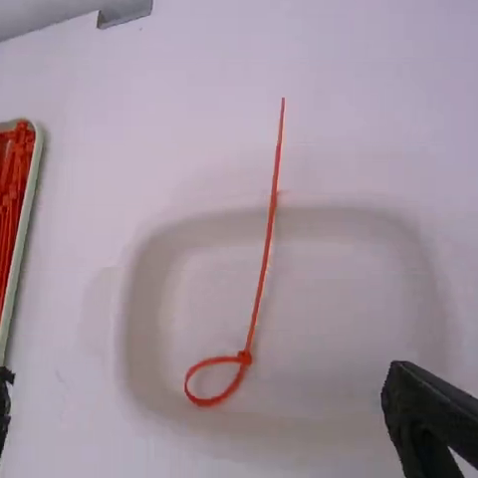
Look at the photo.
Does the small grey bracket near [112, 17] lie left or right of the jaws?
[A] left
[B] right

A

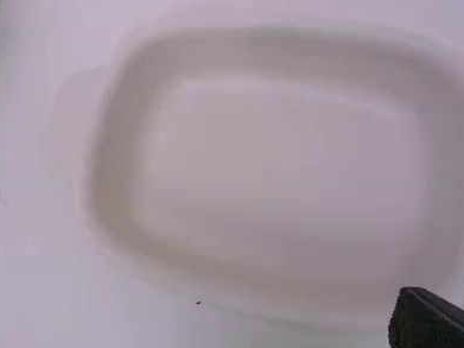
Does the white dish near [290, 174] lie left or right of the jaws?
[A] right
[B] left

A

